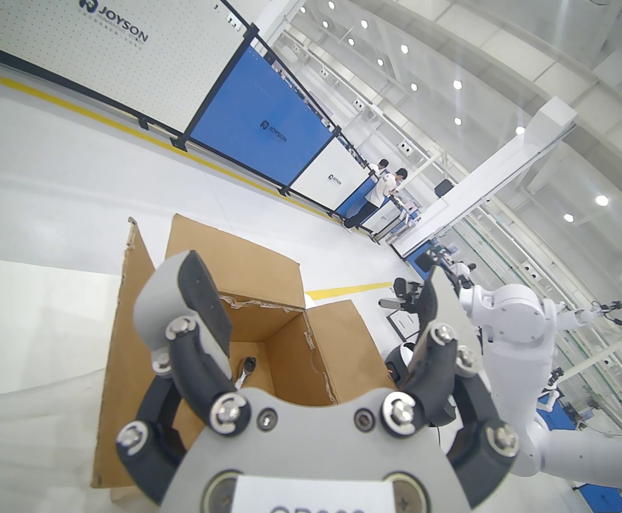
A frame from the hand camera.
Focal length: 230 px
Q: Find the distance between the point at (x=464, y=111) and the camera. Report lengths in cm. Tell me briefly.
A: In camera coordinates, the point at (x=464, y=111) has a depth of 648.5 cm.
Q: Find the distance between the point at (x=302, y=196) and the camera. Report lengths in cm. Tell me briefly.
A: In camera coordinates, the point at (x=302, y=196) has a depth of 359.7 cm.
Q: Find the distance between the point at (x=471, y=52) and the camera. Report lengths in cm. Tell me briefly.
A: In camera coordinates, the point at (x=471, y=52) has a depth of 579.9 cm.
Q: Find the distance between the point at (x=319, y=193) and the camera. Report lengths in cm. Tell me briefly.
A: In camera coordinates, the point at (x=319, y=193) has a depth of 375.4 cm.
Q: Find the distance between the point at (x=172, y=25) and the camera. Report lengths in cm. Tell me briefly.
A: In camera coordinates, the point at (x=172, y=25) has a depth of 143.5 cm.
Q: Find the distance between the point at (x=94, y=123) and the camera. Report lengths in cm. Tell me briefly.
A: In camera coordinates, the point at (x=94, y=123) has a depth of 148.6 cm.
